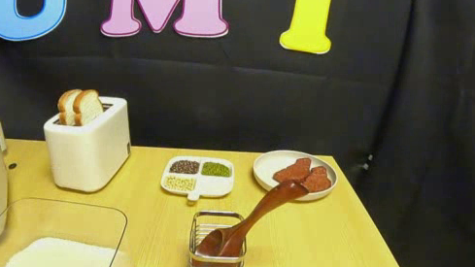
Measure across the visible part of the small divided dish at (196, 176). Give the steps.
Actual span ≈ 16.2 cm
Edges: (162, 175), (234, 181)
Span in pixels = √((234 - 162)² + (181 - 175)²) = 72 px
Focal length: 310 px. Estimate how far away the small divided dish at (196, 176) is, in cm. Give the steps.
Distance from the camera = focal length · actual span / span in pixels = 310 · 16.2 / 72 = 69.8 cm
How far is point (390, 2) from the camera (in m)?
0.761
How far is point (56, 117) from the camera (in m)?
0.596
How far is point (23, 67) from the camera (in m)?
0.781
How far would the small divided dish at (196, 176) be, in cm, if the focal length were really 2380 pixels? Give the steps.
Distance from the camera = focal length · actual span / span in pixels = 2380 · 16.2 / 72 = 535.5 cm
